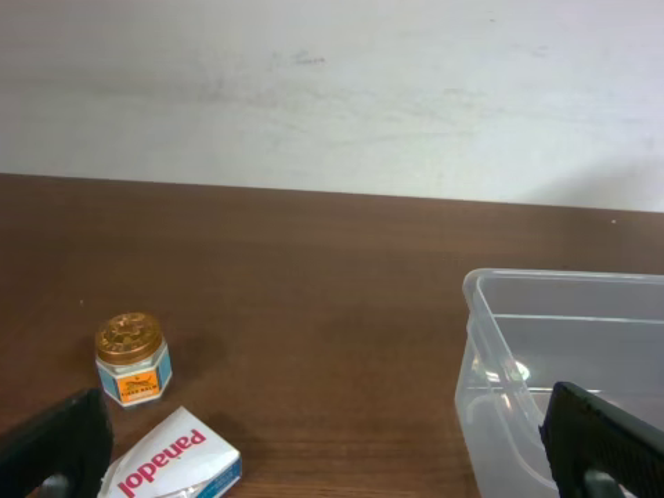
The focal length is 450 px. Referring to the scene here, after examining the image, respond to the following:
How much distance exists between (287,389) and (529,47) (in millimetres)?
491

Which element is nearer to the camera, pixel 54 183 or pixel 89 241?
pixel 89 241

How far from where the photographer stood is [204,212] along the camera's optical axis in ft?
1.80

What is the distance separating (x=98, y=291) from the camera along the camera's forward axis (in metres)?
0.40

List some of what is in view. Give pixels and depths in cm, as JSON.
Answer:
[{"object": "white Panadol box", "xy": [170, 458], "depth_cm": 22.8}, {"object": "small gold-lidded jar", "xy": [133, 361], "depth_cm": 27.1}]

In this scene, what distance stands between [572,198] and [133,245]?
578mm

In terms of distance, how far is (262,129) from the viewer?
59.2 cm

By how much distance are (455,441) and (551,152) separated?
45.9cm

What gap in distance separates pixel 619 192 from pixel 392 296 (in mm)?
425

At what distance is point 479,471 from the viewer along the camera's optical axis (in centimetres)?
26.8

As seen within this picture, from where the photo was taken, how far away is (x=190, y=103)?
576mm

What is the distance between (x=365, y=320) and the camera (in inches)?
15.34

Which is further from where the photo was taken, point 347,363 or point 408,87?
point 408,87

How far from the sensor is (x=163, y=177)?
0.63 metres

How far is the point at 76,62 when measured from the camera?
1.815ft

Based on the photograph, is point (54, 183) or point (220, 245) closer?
point (220, 245)

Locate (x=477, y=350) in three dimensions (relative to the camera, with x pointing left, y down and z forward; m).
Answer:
(-0.081, 0.057, 0.250)

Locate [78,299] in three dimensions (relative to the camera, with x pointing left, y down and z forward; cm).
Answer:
(22.0, 4.4, 38.6)
